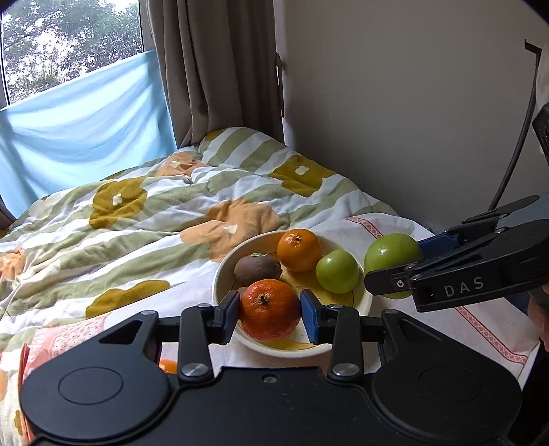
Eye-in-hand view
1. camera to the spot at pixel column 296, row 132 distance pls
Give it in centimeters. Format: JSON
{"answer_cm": 129.7}
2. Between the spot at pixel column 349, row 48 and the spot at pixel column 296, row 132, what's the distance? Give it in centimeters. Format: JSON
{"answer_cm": 59.0}
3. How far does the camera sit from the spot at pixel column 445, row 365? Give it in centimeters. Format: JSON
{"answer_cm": 5.4}
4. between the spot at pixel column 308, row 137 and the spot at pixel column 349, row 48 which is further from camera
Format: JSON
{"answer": "spot at pixel column 308, row 137"}
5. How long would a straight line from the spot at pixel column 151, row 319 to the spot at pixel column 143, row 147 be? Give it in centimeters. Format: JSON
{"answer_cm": 141.7}
